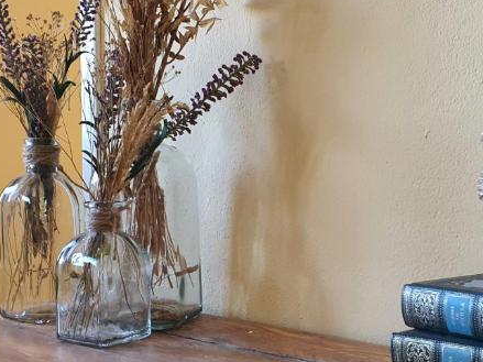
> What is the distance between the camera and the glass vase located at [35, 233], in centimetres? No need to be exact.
104 centimetres.
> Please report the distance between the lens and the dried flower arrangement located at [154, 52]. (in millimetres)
972 millimetres.
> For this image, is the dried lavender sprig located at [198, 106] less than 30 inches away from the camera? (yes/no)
No.
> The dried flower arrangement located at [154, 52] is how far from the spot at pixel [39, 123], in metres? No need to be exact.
0.13 metres.
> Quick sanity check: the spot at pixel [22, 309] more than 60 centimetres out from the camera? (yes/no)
Yes.
